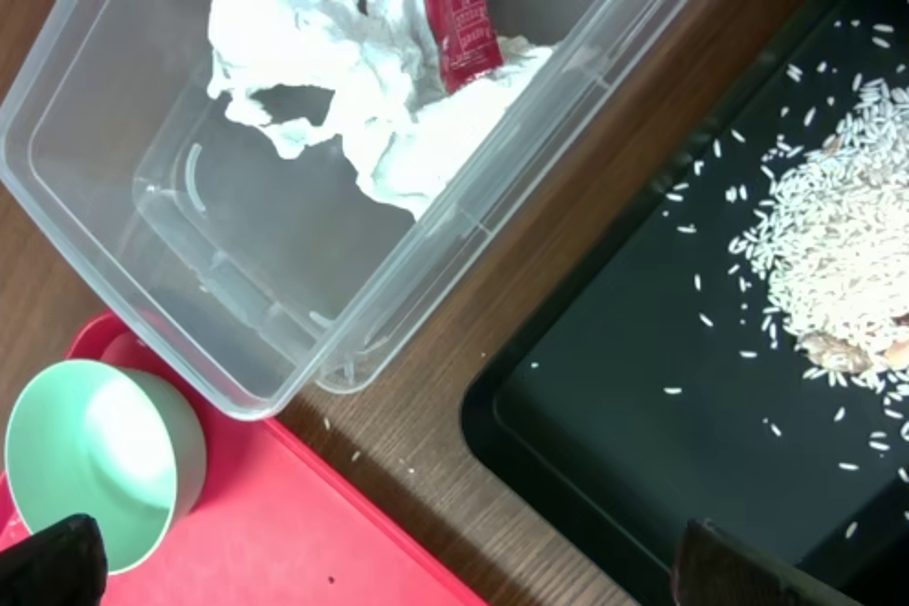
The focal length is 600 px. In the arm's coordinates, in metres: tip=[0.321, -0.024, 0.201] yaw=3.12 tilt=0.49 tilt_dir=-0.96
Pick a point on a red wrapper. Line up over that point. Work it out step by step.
Red wrapper: at (477, 54)
Spot straight below the gripper: (518, 385)
Offset right in the image ≈ -0.015 m
Offset up in the image ≈ 0.147 m
Image right, in the arm's axes = (cos(yaw), sin(yaw)) = (cos(3.12), sin(3.12)) = (-1.000, 0.022)
Image up, in the arm's axes = (-sin(yaw), cos(yaw)) = (-0.022, -1.000)
Move = offset right · image right + offset up · image up = -0.015 · (-1.000, 0.022) + 0.147 · (-0.022, -1.000) = (0.012, -0.147) m
Goal = tip + move = (0.321, -0.024) + (0.012, -0.147) = (0.333, -0.171) m
Distance to move = √(0.012² + (-0.147)²) = 0.147 m
Lined up before the move (within 0.02 m)? 0.147 ≥ 0.02, so no
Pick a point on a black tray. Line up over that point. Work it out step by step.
Black tray: at (627, 458)
Spot straight below the gripper: (518, 385)
Offset right in the image ≈ 0.052 m
Offset up in the image ≈ -0.033 m
Image right, in the arm's axes = (cos(yaw), sin(yaw)) = (cos(3.12), sin(3.12)) = (-1.000, 0.022)
Image up, in the arm's axes = (-sin(yaw), cos(yaw)) = (-0.022, -1.000)
Move = offset right · image right + offset up · image up = 0.052 · (-1.000, 0.022) + (-0.033) · (-0.022, -1.000) = (-0.051, 0.034) m
Goal = tip + move = (0.321, -0.024) + (-0.051, 0.034) = (0.270, 0.010) m
Distance to move = √((-0.051)² + 0.034²) = 0.061 m
Lined up before the move (within 0.02 m)? 0.061 ≥ 0.02, so no
